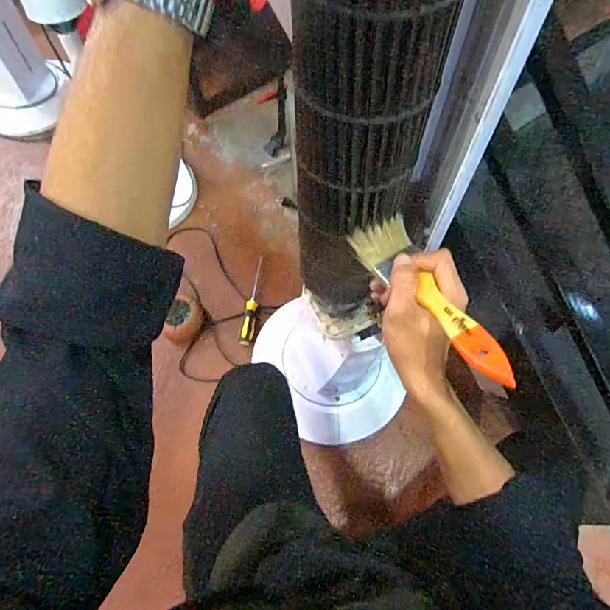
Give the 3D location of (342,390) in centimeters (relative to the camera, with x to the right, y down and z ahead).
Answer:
(7.7, 17.9, 88.3)

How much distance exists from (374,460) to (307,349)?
10.37 inches

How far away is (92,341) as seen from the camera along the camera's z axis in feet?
0.835

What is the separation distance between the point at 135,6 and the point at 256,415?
551 millimetres

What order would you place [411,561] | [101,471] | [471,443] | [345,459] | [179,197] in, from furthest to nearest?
[179,197] → [345,459] → [411,561] → [471,443] → [101,471]

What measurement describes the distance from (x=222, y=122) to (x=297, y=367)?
2.736 feet

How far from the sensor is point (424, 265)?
1.211ft

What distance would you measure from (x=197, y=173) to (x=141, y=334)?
1.044 metres

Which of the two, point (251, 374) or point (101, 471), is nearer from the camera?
point (101, 471)

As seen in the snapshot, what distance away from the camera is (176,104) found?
0.227 metres

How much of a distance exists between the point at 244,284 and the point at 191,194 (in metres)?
0.319

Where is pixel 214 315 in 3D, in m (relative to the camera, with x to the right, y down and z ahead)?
(-0.218, 0.026, 1.024)

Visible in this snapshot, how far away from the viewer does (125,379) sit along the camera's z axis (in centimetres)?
28.5

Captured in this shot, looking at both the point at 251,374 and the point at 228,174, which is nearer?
the point at 251,374

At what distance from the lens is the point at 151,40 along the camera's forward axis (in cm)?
20.0

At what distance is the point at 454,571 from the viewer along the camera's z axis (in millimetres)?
444

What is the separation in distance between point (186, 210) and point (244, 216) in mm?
159

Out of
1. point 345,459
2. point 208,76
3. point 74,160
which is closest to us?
point 74,160

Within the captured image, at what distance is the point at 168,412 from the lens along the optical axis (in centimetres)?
96.3

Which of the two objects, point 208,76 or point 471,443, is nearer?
point 471,443

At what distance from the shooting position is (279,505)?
1.827ft

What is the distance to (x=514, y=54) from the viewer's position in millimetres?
254

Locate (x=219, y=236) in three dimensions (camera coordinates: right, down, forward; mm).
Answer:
(-230, -185, 1137)
